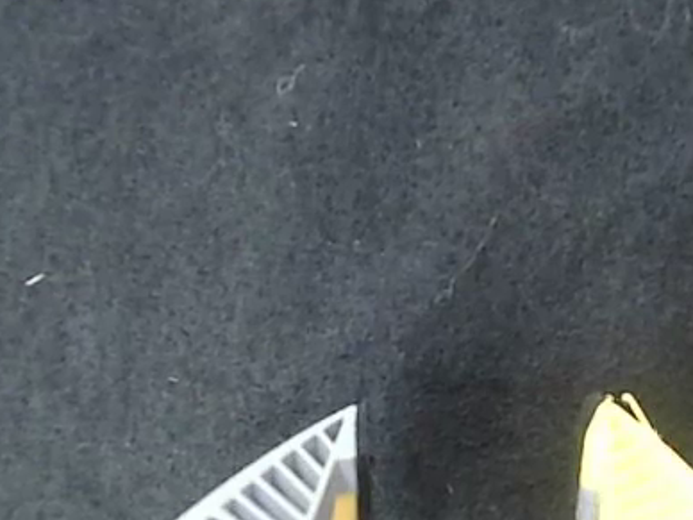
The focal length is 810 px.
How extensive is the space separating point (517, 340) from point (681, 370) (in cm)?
2.7

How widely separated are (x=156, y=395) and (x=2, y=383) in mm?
28

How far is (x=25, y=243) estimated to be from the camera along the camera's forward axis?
14.7cm

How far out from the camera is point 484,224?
0.13 metres

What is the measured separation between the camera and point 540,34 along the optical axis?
0.425ft

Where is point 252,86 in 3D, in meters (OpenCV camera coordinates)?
(-0.015, -0.029, 0.138)

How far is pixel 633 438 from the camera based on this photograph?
4.47 inches

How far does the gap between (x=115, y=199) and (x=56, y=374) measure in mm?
33

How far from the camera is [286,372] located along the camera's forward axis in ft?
0.46

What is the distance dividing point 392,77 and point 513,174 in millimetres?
25

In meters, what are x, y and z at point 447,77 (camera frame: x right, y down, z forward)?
(0.016, -0.029, 0.132)

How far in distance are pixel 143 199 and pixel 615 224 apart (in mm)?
79

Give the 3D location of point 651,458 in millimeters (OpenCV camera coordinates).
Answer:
(43, 28, 110)

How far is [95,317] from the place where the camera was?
0.477 ft

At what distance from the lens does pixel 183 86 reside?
140mm

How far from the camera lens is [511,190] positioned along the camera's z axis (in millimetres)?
131

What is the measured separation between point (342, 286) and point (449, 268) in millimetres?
18

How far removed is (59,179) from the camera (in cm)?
14.6
